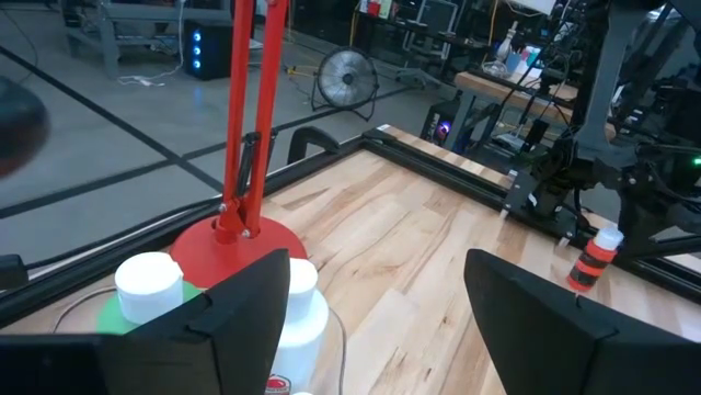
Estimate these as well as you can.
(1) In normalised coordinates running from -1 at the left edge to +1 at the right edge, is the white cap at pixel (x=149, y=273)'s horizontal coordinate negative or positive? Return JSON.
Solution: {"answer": "negative"}
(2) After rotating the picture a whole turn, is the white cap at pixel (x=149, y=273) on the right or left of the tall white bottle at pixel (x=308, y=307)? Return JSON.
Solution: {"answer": "left"}
